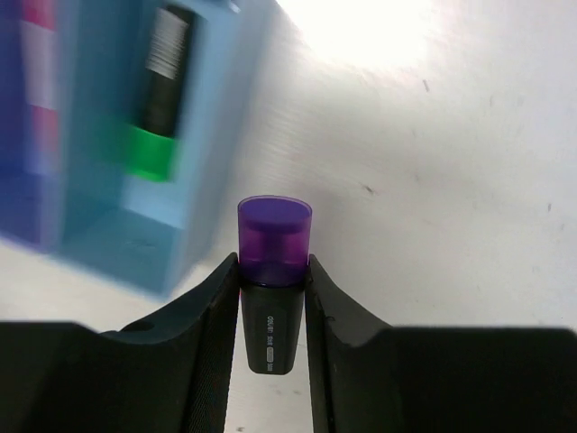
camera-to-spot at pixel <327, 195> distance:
0.24 meters.
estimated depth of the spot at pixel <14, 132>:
0.23 meters.
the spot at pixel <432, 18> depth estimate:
0.19 meters.
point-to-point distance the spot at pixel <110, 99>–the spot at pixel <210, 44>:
0.07 meters.
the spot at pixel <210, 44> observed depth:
0.21 meters.
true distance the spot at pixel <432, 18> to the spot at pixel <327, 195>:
0.12 meters.
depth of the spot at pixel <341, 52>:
0.20 meters.
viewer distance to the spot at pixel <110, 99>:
0.20 meters.
